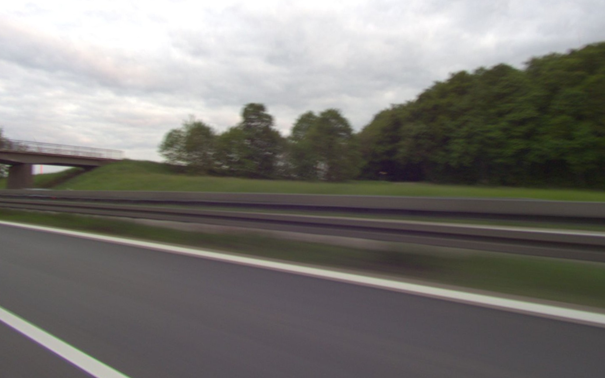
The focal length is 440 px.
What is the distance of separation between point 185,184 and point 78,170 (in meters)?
31.3

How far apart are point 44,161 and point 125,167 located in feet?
32.6

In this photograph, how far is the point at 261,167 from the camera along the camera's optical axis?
2883 inches

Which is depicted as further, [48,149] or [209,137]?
[209,137]

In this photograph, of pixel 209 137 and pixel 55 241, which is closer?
pixel 55 241

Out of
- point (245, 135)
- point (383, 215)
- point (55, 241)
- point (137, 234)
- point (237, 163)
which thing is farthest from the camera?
point (245, 135)

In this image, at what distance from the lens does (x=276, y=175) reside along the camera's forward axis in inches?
2973

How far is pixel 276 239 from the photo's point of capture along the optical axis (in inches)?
418

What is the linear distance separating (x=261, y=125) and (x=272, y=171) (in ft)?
27.0

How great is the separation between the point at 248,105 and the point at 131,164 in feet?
76.9

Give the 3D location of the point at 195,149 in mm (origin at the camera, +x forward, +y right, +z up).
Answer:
(63295, -15801, 5748)

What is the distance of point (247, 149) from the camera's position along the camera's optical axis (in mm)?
70997

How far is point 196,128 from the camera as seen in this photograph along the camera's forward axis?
216 ft

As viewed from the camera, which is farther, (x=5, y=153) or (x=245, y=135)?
(x=245, y=135)

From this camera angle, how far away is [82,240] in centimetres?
1094

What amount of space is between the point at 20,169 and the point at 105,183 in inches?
484

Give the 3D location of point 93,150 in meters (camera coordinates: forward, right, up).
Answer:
(58.45, -28.76, 5.16)

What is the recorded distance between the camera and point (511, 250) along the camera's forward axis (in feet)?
19.6

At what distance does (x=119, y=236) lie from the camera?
12198 mm

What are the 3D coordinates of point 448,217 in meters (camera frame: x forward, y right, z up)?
(8.60, 2.81, -0.53)

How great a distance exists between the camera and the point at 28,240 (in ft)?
36.7

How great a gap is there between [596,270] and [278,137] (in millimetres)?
74705

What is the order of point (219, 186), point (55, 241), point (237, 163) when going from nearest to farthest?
point (55, 241), point (219, 186), point (237, 163)
